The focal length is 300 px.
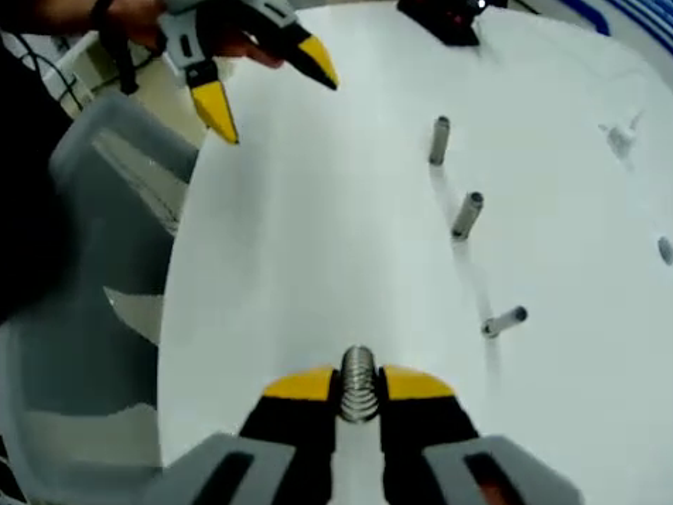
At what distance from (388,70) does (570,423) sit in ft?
1.593

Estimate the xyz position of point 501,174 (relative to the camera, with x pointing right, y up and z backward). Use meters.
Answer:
(0.174, 0.081, -0.273)

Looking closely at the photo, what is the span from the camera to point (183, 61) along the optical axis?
0.153m

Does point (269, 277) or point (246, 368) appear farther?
point (269, 277)

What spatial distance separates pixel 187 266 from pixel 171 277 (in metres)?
0.022

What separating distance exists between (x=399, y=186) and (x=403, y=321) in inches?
5.22

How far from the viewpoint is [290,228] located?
0.278 m

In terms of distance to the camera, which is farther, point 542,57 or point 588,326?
point 542,57

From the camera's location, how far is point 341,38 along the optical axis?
17.00 inches

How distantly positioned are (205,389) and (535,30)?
0.863 metres

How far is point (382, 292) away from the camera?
242mm

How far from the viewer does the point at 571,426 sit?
163mm

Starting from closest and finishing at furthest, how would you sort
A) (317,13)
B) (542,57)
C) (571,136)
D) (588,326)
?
(588,326), (571,136), (542,57), (317,13)

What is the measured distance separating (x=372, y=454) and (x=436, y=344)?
0.335 ft

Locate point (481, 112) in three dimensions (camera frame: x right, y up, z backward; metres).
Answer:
(0.182, 0.176, -0.314)

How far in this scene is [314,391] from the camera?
0.086m

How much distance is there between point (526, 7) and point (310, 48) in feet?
11.972

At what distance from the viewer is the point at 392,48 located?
39.8 centimetres

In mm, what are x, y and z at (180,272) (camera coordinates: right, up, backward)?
(-160, -23, -275)

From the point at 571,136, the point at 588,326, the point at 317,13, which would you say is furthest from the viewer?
the point at 317,13

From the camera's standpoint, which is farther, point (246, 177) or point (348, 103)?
point (348, 103)

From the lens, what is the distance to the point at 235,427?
0.208m

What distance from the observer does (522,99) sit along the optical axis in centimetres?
31.9
